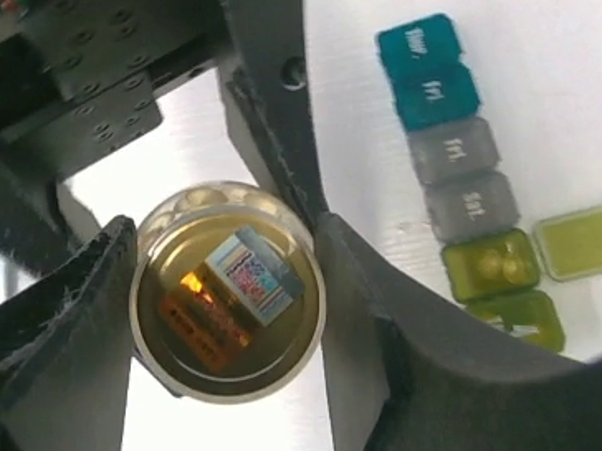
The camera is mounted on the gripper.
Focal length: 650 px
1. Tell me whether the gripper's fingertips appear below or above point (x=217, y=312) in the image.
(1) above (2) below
1
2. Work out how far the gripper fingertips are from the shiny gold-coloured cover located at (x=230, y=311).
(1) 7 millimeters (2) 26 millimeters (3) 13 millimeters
2
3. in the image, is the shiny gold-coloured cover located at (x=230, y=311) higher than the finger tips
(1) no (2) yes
1
